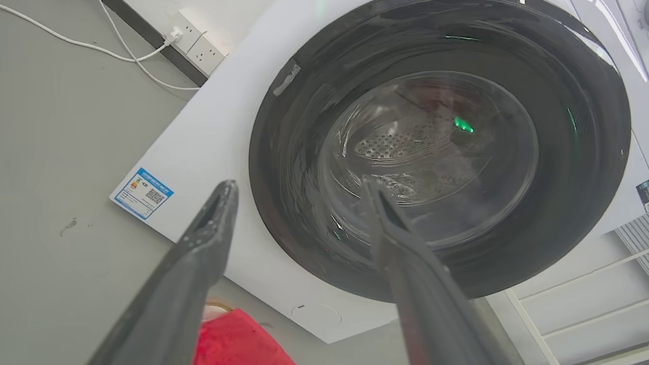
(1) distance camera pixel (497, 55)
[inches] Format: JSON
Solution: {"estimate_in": 13.9}
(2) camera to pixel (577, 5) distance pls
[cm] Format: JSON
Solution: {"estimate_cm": 34.8}
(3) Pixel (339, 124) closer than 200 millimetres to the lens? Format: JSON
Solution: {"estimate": false}
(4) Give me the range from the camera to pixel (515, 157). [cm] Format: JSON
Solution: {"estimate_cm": 45.0}
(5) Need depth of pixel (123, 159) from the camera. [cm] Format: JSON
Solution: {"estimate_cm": 68.0}
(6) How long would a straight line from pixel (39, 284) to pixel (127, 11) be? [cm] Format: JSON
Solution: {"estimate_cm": 91.6}
